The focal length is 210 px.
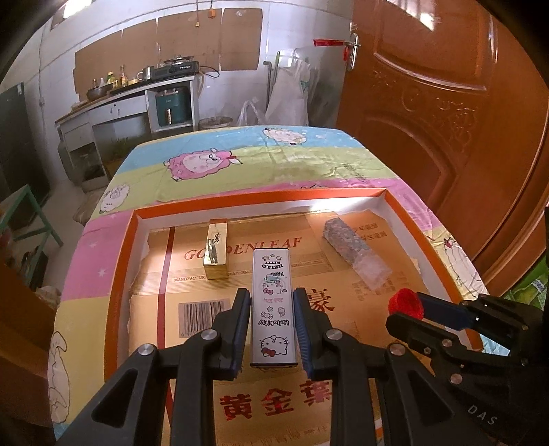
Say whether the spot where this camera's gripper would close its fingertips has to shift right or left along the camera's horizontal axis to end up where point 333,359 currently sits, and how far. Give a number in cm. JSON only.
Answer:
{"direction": "right", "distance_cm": 2.4}

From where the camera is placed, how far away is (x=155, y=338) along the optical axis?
0.423ft

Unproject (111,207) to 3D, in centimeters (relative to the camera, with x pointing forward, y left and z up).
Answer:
(23.4, 23.1, 4.6)

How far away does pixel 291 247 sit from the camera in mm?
203

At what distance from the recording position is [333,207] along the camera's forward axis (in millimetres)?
240

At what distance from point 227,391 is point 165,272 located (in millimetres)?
114

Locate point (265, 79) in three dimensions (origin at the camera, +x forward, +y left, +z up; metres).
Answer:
(1.468, 0.069, 1.422)

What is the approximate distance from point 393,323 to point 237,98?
1.96 meters

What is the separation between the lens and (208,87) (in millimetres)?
1376

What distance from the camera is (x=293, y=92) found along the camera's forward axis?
3.461 ft

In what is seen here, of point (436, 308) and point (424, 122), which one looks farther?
point (424, 122)

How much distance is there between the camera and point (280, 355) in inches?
3.96

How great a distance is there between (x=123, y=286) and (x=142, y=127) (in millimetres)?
1812

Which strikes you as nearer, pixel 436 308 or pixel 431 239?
pixel 436 308

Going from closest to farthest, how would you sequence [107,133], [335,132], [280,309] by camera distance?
[280,309], [335,132], [107,133]

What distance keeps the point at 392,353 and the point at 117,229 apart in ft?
0.92

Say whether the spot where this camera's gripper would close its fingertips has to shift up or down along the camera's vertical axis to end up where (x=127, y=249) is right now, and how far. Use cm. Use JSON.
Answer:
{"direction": "up", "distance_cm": 2.6}

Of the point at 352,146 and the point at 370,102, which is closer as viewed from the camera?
the point at 352,146

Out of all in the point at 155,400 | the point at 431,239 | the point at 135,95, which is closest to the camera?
the point at 155,400

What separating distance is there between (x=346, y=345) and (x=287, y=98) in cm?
138.3

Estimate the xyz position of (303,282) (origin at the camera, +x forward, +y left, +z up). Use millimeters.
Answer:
(174, -26, -36)

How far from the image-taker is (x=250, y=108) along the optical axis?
1015 mm

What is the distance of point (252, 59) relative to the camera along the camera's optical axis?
132.6cm

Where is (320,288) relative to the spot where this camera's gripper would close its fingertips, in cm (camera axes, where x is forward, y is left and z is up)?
(4.1, -4.0, -0.5)

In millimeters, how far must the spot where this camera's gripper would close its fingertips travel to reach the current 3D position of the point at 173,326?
81

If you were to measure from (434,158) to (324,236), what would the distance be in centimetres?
53.2

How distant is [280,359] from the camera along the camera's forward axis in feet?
0.33
